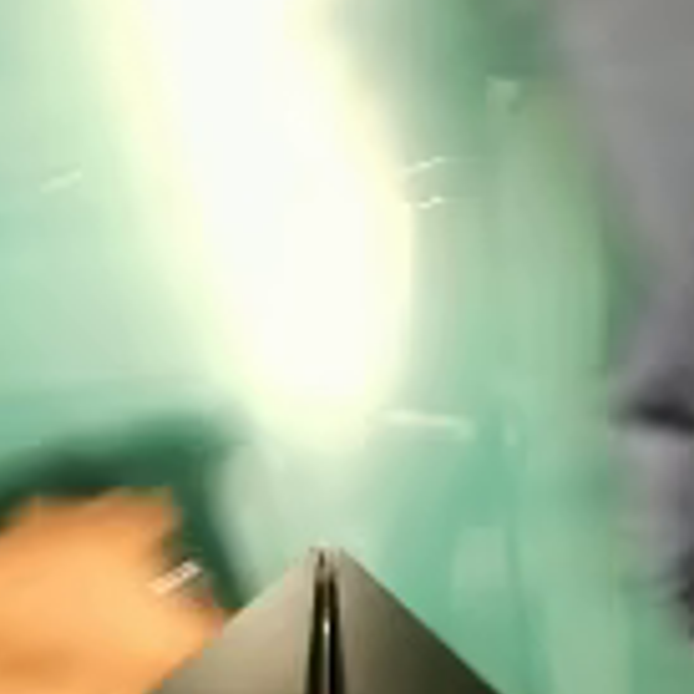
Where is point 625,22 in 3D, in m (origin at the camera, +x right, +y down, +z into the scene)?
(0.060, -0.069, 0.264)

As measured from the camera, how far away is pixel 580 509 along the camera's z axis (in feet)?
1.041

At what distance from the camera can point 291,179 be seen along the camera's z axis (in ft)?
0.939

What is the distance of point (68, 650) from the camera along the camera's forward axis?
0.305m

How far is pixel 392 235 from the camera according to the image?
29.0cm

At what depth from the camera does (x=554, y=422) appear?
307 millimetres

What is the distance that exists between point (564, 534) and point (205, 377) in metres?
0.103

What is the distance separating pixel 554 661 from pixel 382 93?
0.167 m

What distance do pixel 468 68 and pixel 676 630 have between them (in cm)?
16.4

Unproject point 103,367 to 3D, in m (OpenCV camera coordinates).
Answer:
(-0.063, 0.005, 0.313)

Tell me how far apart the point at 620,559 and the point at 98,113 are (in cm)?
17.6

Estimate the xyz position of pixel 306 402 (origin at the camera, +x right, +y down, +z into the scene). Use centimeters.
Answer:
(-1.0, 1.4, 31.2)

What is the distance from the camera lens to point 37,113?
0.936ft

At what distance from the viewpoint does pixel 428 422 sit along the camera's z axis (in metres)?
0.311

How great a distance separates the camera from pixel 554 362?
0.300m

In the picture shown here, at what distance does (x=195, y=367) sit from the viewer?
0.311 m

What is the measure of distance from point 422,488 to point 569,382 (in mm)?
49

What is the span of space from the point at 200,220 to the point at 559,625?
0.488 feet
